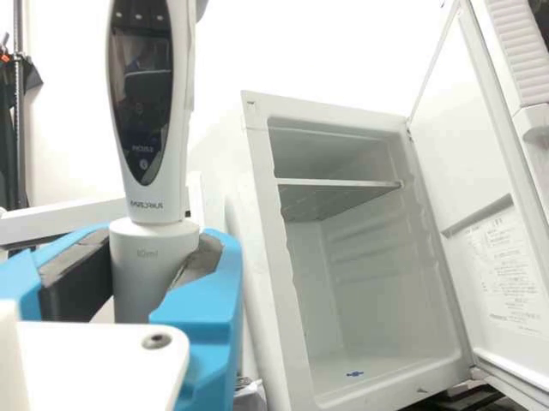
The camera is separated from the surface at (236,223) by 51 cm.
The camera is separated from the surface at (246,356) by 49 cm.
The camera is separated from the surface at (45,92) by 127 cm.
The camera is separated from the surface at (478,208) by 41 cm.
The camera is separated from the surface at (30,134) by 127 cm.
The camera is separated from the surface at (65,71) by 128 cm.
